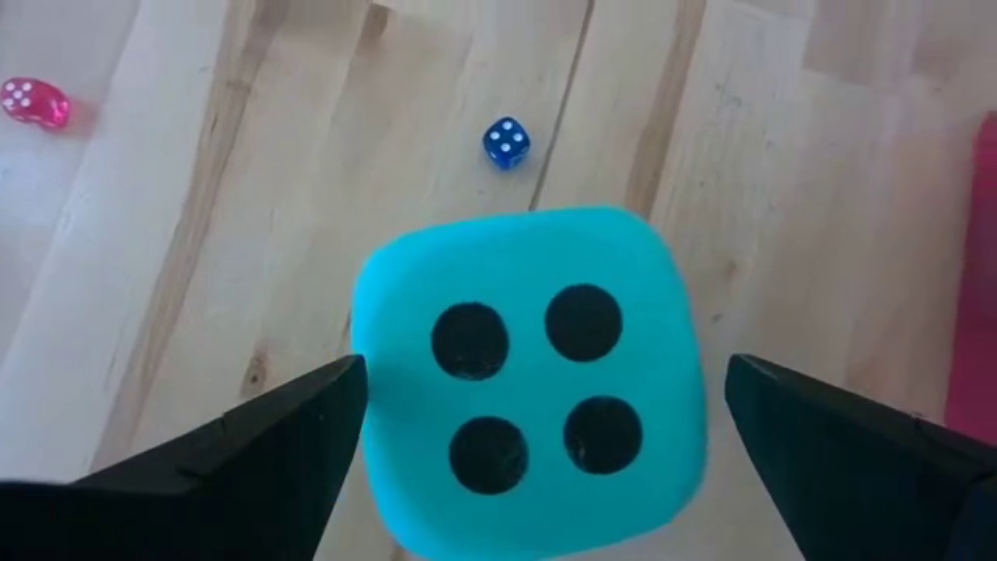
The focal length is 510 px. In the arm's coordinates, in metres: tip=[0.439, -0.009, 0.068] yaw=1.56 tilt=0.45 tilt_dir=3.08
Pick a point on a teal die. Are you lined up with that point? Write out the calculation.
Teal die: at (524, 340)
Going straight down, the gripper lands at: (547, 371)
Error right in the image: about -0.005 m
Error up in the image: about 0.007 m
Image right, in the arm's axes = (cos(yaw), sin(yaw)) = (cos(1.56), sin(1.56)) = (0.011, 1.000)
Image up, in the arm's axes = (-sin(yaw), cos(yaw)) = (-1.000, 0.011)
Move = error right * image right + error up * image up = -0.005 * (0.011, 1.000) + 0.007 * (-1.000, 0.011) = (-0.007, -0.005) m
Goal = tip + move = (0.439, -0.009) + (-0.007, -0.005) = (0.432, -0.014) m
Length of the move = sqrt((-0.007)^2 + (-0.005)^2) = 0.009 m
Lined up (within 0.02 m)? 0.009 < 0.02, so yes
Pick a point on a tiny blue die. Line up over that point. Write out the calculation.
Tiny blue die: at (507, 139)
Going straight down, the gripper lands at: (547, 371)
Error right in the image: about -0.007 m
Error up in the image: about 0.079 m
Image right, in the arm's axes = (cos(yaw), sin(yaw)) = (cos(1.56), sin(1.56)) = (0.011, 1.000)
Image up, in the arm's axes = (-sin(yaw), cos(yaw)) = (-1.000, 0.011)
Move = error right * image right + error up * image up = -0.007 * (0.011, 1.000) + 0.079 * (-1.000, 0.011) = (-0.079, -0.006) m
Goal = tip + move = (0.439, -0.009) + (-0.079, -0.006) = (0.360, -0.015) m
Length of the move = sqrt((-0.079)^2 + (-0.006)^2) = 0.079 m
Lined up before the move (within 0.02 m)? 0.079 >= 0.02, so no
